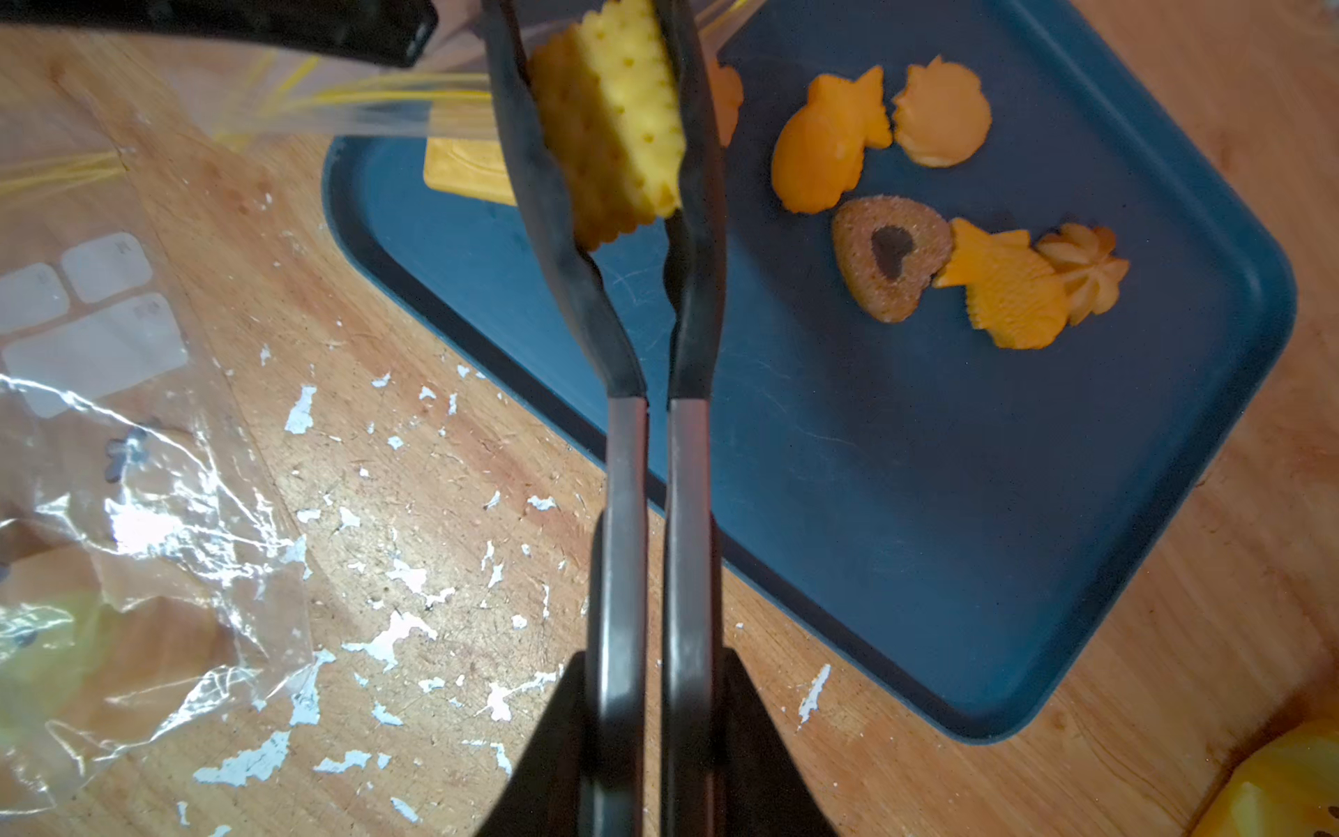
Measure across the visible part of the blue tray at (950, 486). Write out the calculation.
Physical size: about 27.7 cm
Edges: (744, 577), (1110, 52)
Size in pixels = sqrt((1110 - 744)^2 + (577 - 52)^2) = 640 px
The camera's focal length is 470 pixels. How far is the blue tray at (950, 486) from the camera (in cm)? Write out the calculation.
Distance from the camera = focal length * physical size / size in pixels = 470 * 27.7 / 640 = 20.3 cm
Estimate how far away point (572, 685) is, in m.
0.082
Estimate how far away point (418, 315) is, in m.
0.180
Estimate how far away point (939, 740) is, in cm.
23.5
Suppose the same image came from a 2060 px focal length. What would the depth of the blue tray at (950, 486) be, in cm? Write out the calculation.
Distance from the camera = focal length * physical size / size in pixels = 2060 * 27.7 / 640 = 89.2 cm
